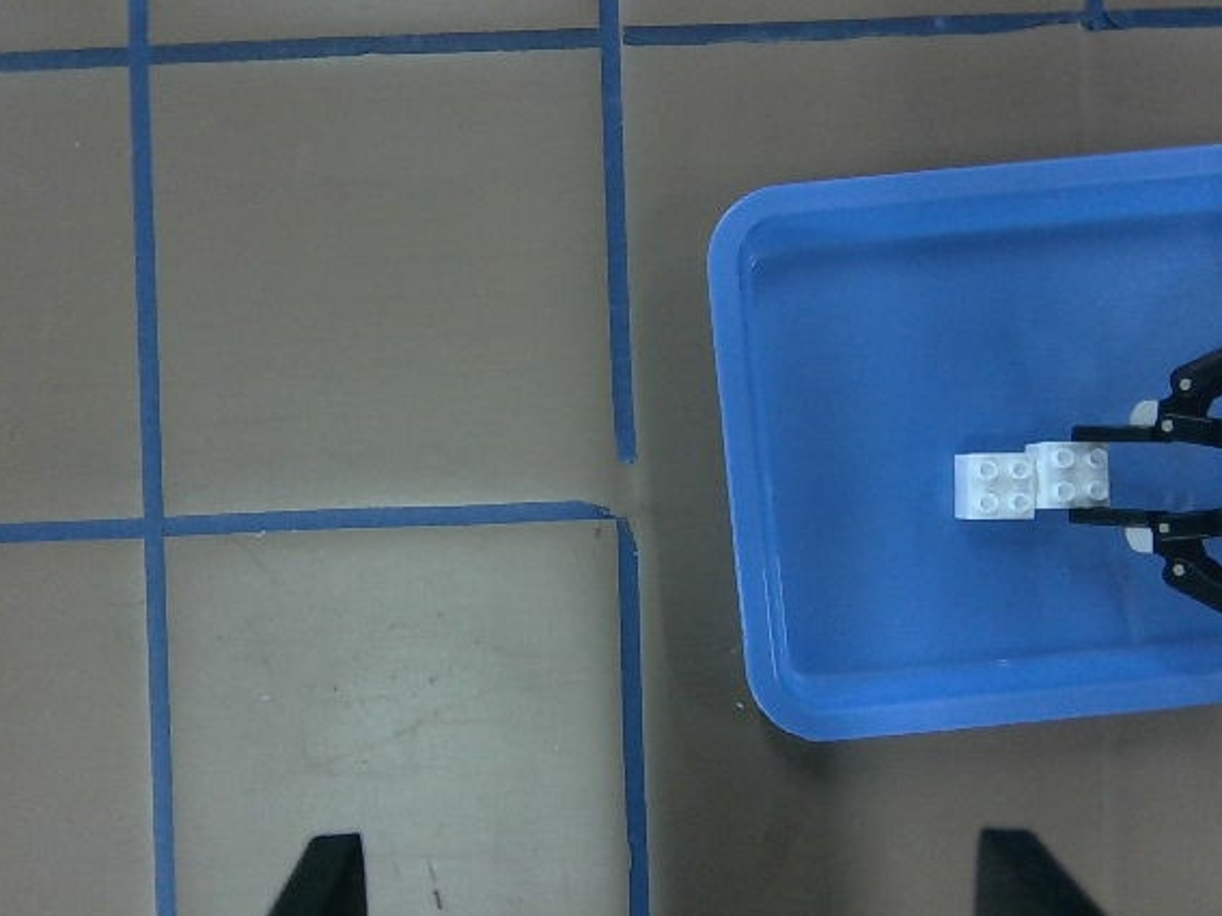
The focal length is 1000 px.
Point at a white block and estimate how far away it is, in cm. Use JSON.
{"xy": [996, 490], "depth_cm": 48.7}
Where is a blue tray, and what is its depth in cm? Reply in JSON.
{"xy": [910, 320], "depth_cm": 50.6}
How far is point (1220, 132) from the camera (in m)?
0.51
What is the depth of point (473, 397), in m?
0.51
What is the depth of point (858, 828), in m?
0.51
